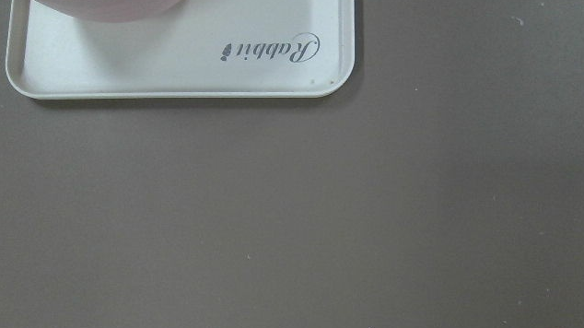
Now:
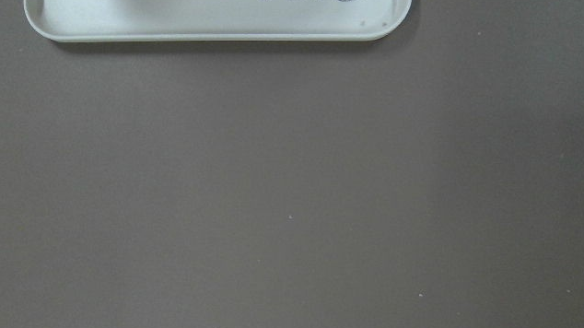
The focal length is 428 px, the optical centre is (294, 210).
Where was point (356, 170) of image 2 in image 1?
[308, 213]
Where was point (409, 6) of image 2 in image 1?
[352, 66]
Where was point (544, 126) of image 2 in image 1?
[476, 171]
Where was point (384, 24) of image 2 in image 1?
[331, 82]
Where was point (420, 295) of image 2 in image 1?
[370, 327]
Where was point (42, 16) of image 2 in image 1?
[22, 76]
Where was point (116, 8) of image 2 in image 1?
[90, 69]
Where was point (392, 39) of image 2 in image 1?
[339, 95]
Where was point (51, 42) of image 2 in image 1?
[29, 99]
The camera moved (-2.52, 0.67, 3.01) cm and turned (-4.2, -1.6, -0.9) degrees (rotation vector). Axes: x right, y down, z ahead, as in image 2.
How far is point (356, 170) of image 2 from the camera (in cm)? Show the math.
In image 1: (308, 213)
Lens distortion: small
With the camera's turn undone = (308, 213) rotated by (4.2, 1.6, 0.9) degrees = (320, 182)
Parallax in x = 320 - 356 = -36 px
Pixels from centre = 320 - 294 = 26 px
Depth = (focal length * move right - pixels from centre * move ahead) / parallax = (428 * (-2.52) - 26 * 3.01) / (-36) = (-1078.56 - 78.26) / (-36) = -1156.82 / (-36) = 32.1 cm
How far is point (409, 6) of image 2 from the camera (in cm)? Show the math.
In image 1: (352, 66)
Lens distortion: small
With the camera's turn undone = (352, 66) rotated by (4.2, 1.6, 0.9) degrees = (369, 30)
Parallax in x = 369 - 409 = -40 px
Pixels from centre = 369 - 294 = 75 px
Depth = (focal length * move right - pixels from centre * move ahead) / parallax = (428 * (-2.52) - 75 * 3.01) / (-40) = (-1078.56 - 225.75) / (-40) = -1304.31 / (-40) = 32.6 cm
